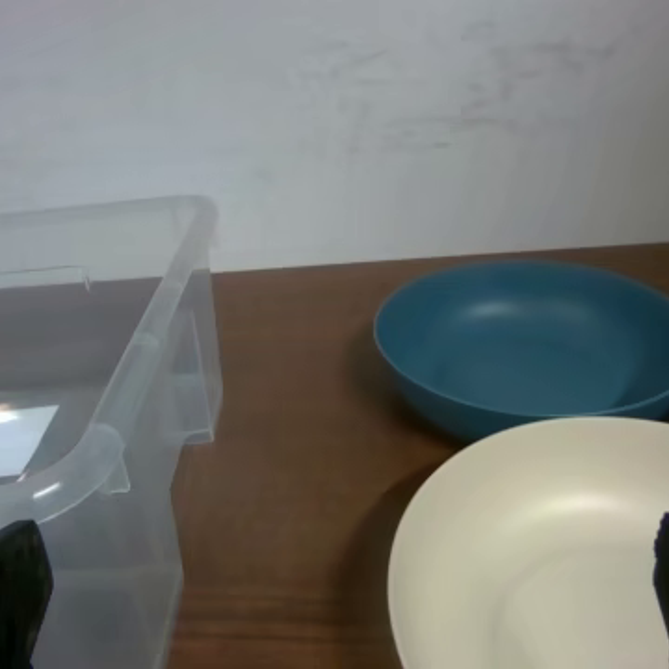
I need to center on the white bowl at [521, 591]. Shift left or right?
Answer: right
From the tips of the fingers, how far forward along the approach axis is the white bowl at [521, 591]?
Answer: 0.129 m
